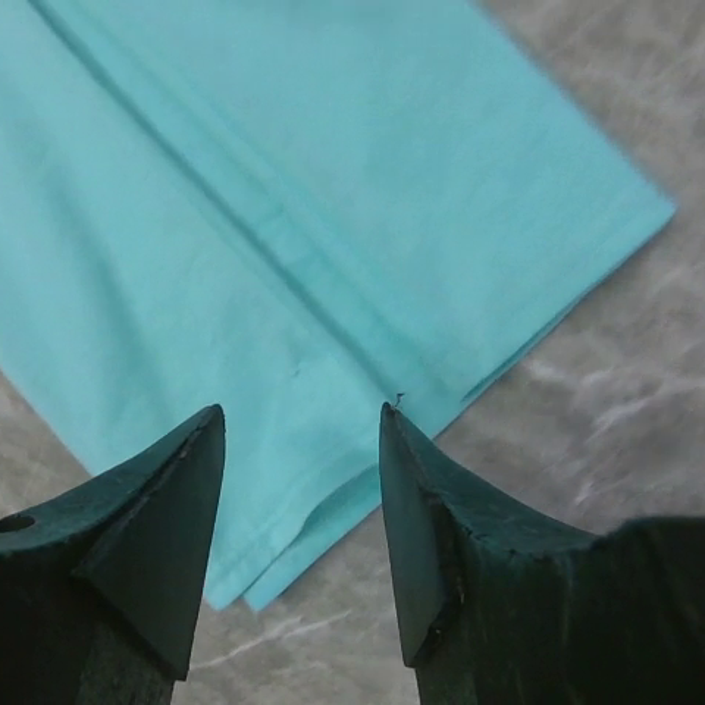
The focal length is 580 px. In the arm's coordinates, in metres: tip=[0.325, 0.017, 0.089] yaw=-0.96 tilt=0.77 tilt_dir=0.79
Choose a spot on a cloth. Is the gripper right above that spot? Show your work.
Cloth: at (287, 212)
Where the gripper would land: (344, 372)
Gap right in the image ≈ -0.022 m
Gap up in the image ≈ 0.062 m
Image right, in the arm's axes = (cos(yaw), sin(yaw)) = (cos(-0.96), sin(-0.96)) = (0.574, -0.819)
Image up, in the arm's axes = (-sin(yaw), cos(yaw)) = (0.819, 0.574)
Move = gap right * image right + gap up * image up = -0.022 * (0.574, -0.819) + 0.062 * (0.819, 0.574) = (0.038, 0.054) m
New position = tip + move = (0.325, 0.017) + (0.038, 0.054) = (0.363, 0.071) m
Distance to move = sqrt(0.038^2 + 0.054^2) = 0.066 m
Lined up (within 0.02 m)? 0.066 >= 0.02, so no
